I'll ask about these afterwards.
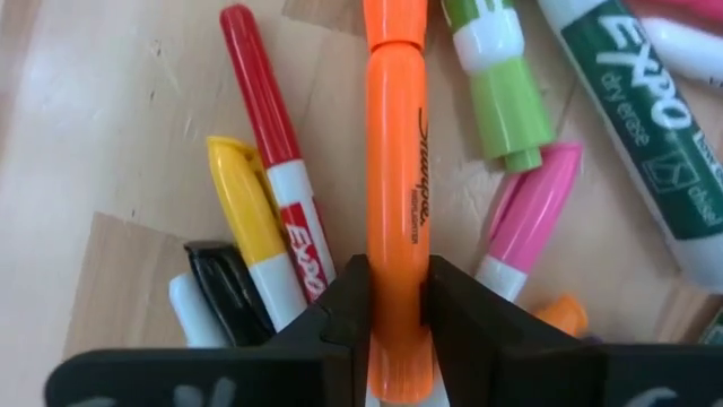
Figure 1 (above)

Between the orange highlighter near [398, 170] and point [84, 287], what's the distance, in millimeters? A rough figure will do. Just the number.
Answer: 109
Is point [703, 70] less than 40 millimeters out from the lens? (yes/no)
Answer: no
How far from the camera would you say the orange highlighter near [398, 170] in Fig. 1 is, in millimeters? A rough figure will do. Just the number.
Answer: 92
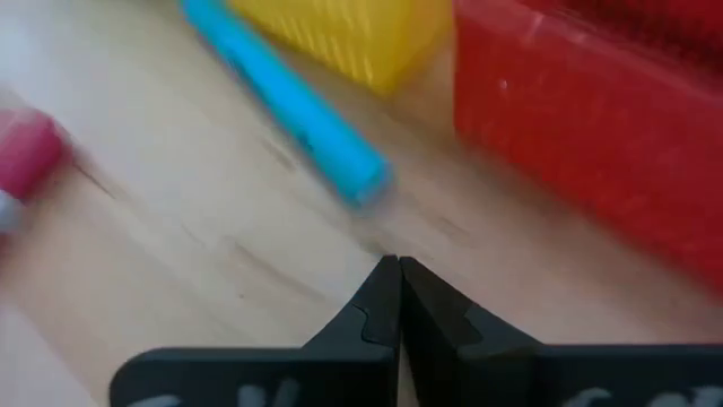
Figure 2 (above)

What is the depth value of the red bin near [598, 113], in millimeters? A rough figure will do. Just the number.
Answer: 86
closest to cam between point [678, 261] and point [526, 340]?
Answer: point [526, 340]
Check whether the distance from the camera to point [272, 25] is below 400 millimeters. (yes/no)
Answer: yes
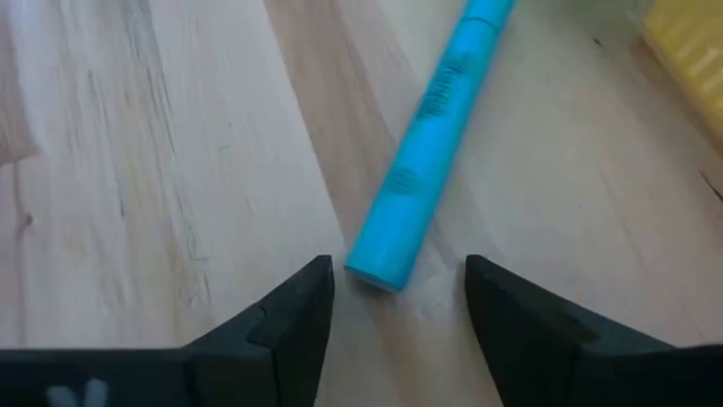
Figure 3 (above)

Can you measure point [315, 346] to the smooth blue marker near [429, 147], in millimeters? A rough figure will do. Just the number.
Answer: 57
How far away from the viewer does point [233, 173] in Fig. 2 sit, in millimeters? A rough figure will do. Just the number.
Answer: 129
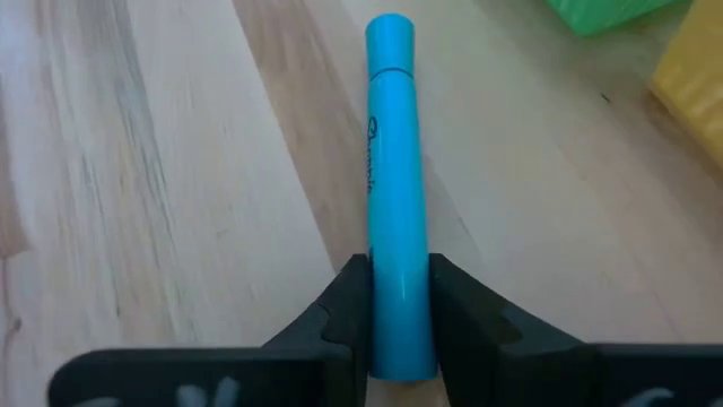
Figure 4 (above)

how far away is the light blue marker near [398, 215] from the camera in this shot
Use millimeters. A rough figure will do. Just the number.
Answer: 96
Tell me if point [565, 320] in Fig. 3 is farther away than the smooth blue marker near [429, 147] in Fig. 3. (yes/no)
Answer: no
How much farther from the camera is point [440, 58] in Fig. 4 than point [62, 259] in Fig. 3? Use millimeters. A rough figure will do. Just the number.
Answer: 29
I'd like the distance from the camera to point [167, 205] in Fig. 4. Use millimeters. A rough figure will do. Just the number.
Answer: 114
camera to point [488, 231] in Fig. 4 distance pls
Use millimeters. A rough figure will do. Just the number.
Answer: 108
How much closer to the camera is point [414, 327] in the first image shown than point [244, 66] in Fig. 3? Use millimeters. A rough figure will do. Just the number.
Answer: 24
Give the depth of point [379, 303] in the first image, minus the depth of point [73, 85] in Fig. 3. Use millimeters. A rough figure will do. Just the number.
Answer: -23
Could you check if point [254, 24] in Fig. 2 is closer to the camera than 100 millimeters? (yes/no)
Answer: no
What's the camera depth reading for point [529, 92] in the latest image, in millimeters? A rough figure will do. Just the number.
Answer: 124
